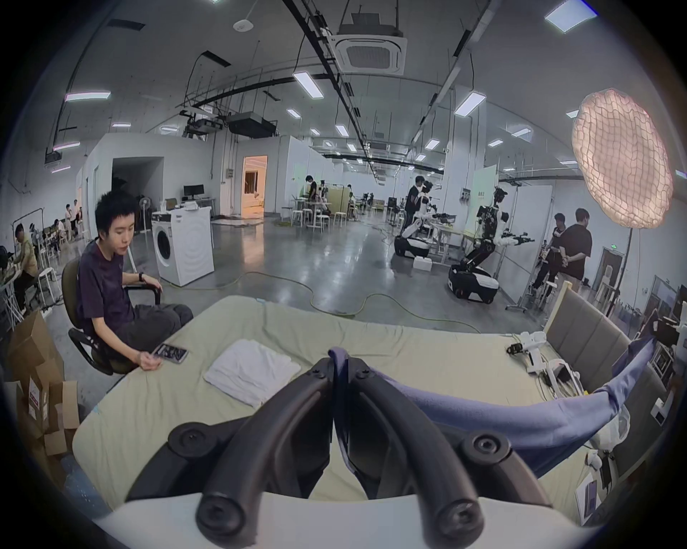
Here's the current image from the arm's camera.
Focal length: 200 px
- Work out how far point column 200, row 154 is from point column 443, row 188. (Unit: metres) Round it. Reply in plain English.
- It comes to 7.8 m.
- Depth reading at point column 516, row 232 in metres? Round it. Reply in plain English.
- The camera is 2.4 m from point column 516, row 232.
- Measure point column 516, row 232 to point column 422, row 388, straight line. (Unit: metres) Round it. Reply in plain English.
- That's roughly 3.2 m.
